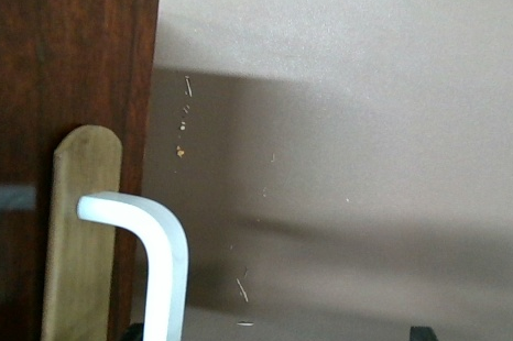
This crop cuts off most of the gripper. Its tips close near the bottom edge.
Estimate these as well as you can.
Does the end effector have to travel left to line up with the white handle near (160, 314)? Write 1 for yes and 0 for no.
1

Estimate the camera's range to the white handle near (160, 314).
It's about 131 mm away.

